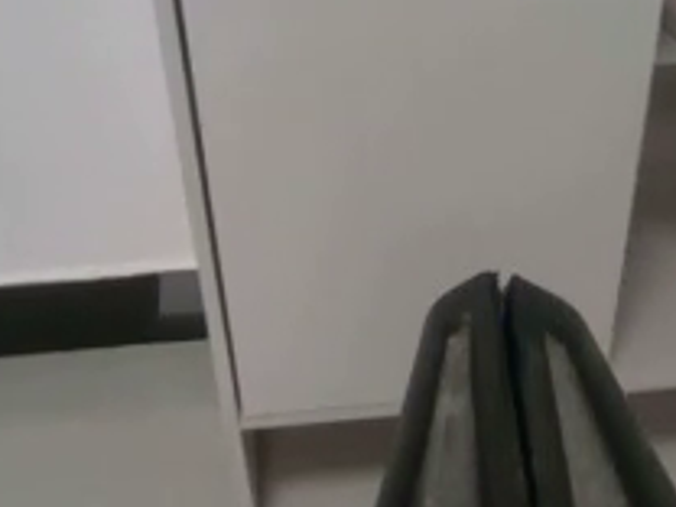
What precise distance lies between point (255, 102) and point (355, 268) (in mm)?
109

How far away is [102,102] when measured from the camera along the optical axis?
0.774 meters

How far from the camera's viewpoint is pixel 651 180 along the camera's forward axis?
814 mm

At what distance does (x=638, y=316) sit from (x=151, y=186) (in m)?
0.369

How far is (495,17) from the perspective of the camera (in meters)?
0.492

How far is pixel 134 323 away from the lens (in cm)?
87.0

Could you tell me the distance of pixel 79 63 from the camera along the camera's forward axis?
0.756 m

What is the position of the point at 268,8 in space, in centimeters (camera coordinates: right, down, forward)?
(-2.9, -10.4, 47.5)

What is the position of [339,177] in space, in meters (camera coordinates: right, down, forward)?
(0.002, -0.036, 0.529)

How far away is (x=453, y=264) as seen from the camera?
568 mm

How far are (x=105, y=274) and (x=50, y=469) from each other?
0.159 metres

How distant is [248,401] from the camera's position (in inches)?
23.86

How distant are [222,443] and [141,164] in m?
0.214

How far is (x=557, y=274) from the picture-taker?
581mm

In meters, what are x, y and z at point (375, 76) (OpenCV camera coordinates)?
(0.018, -0.080, 0.501)

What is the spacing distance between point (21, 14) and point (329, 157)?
0.313m

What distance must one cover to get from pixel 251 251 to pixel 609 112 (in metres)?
0.191

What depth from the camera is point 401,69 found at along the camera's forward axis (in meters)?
0.500
